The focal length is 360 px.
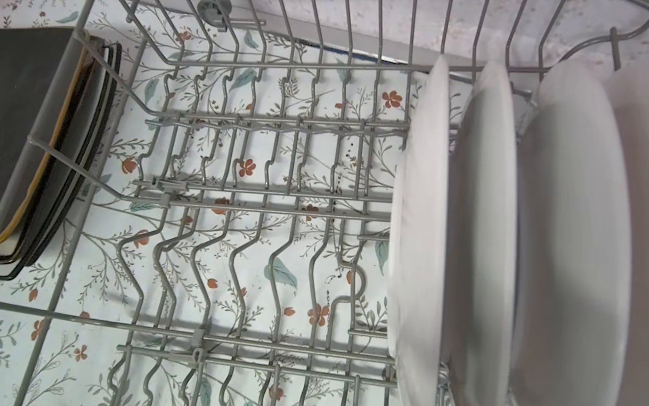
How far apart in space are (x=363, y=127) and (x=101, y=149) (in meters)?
0.25

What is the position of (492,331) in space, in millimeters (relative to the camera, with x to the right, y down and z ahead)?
(50, 36, 100)

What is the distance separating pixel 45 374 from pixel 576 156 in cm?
38.2

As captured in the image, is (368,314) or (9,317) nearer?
(368,314)

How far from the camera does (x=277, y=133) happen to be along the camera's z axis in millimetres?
334

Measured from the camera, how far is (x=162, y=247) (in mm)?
280

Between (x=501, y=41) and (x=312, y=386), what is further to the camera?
(x=501, y=41)

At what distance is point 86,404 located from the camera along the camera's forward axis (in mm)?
278

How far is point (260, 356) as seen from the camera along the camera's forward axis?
26.6cm

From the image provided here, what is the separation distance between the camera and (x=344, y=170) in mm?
314

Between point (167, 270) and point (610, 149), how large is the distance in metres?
0.31

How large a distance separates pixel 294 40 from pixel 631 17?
285 millimetres

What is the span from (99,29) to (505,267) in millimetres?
491

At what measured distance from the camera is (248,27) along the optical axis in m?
0.39

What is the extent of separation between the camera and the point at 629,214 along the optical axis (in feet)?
0.31

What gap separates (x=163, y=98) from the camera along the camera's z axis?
379mm

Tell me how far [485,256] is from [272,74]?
1.013 feet

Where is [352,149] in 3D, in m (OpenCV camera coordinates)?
(0.026, -0.043, 0.320)

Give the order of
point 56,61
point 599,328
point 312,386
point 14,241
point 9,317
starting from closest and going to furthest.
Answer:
point 599,328, point 312,386, point 14,241, point 9,317, point 56,61

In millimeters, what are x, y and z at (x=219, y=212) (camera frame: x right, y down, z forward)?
(-90, 9, 319)

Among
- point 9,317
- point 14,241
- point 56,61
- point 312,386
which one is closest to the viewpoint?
point 312,386

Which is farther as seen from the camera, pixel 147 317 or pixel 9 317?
pixel 9 317

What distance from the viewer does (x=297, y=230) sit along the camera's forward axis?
301mm
